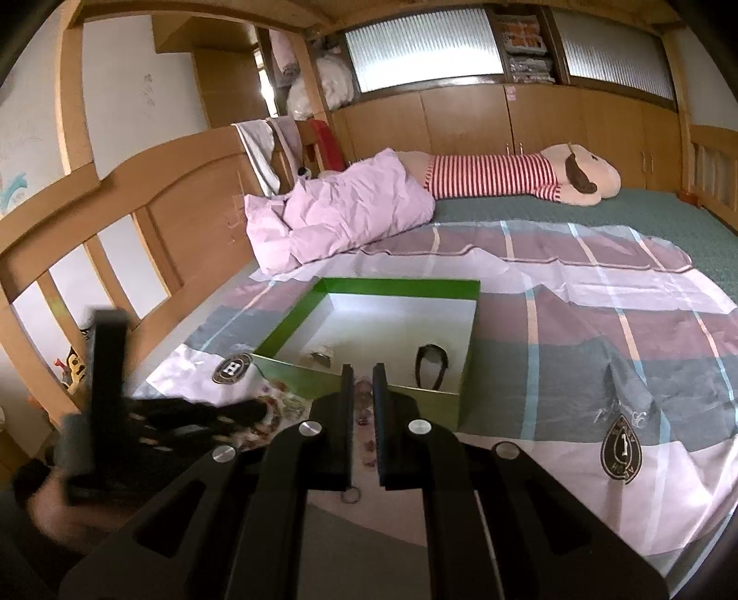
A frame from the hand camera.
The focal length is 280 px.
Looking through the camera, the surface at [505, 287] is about 46.9 centimetres away.
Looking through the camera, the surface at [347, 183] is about 81.4 centimetres away.
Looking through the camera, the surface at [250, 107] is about 207.9 centimetres away.
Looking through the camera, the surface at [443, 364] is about 34.8 centimetres away.
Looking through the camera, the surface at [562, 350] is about 31.9 centimetres away.
